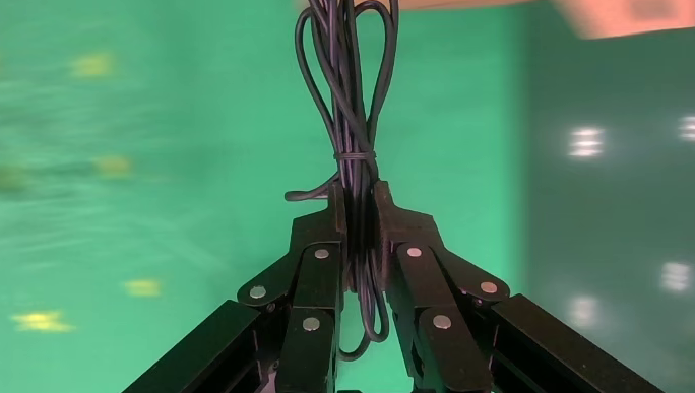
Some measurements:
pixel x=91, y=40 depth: 0.249 m
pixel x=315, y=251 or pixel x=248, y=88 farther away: Pixel x=248, y=88
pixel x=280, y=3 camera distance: 0.302 m
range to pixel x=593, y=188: 0.375 m
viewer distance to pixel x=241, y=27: 0.291 m
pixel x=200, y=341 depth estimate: 0.085 m
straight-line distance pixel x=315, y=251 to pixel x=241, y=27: 0.225 m
